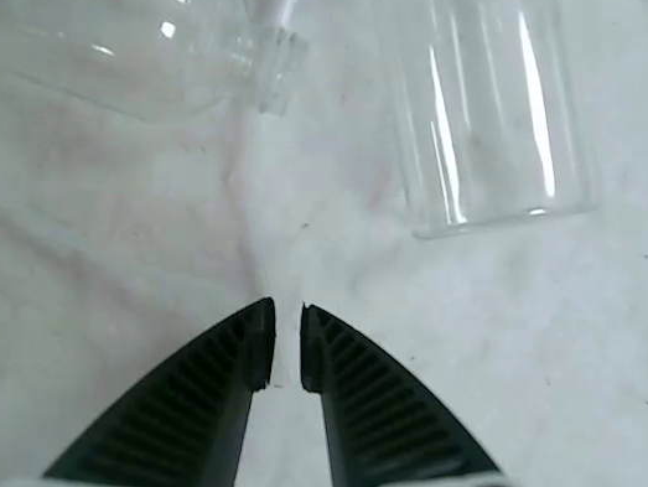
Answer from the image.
measured depth of the spot at (148, 170): 6.2 inches
the spot at (462, 114) observed depth: 6.5 inches
the spot at (602, 255) observed depth: 6.6 inches
depth at the spot at (45, 191): 6.1 inches
the spot at (146, 338) camera distance: 6.1 inches
depth of the spot at (151, 335): 6.1 inches
estimated depth of the spot at (568, 329): 6.5 inches
